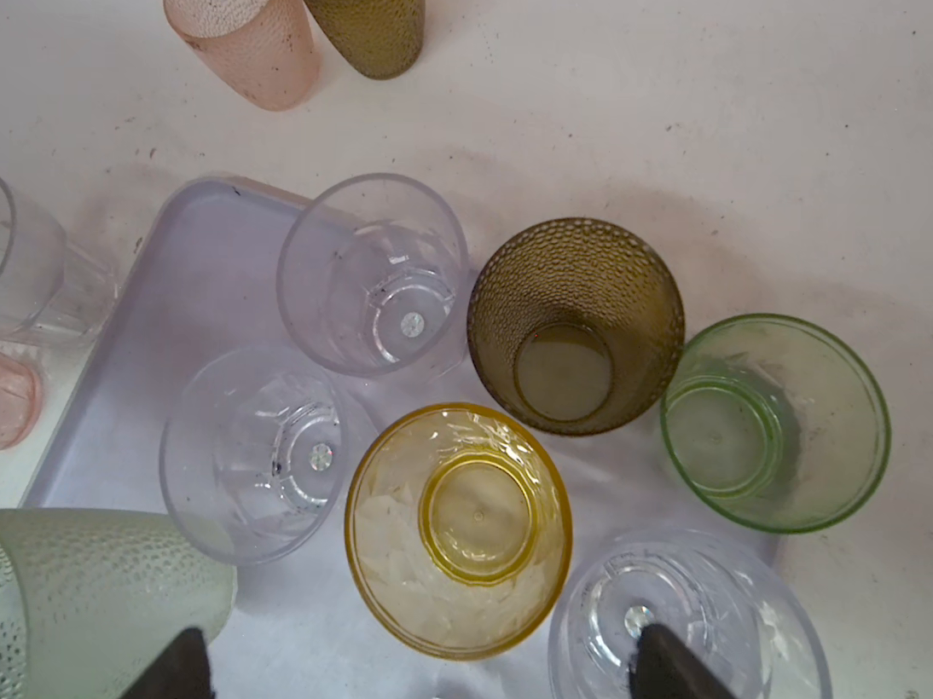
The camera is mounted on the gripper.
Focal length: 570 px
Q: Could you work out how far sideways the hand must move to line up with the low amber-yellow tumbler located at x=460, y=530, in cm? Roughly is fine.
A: Right 3 cm
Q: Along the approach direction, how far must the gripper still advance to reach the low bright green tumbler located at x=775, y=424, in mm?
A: 154 mm
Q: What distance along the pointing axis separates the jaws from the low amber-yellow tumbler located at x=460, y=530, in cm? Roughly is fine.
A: 15 cm
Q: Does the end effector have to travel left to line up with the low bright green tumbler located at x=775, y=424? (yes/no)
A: No
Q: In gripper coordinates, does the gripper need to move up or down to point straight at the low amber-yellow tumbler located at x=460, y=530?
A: Down
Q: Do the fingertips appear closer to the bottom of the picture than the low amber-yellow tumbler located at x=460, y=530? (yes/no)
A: Yes
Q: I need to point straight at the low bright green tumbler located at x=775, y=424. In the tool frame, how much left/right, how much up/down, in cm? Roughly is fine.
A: Right 17 cm and down 7 cm
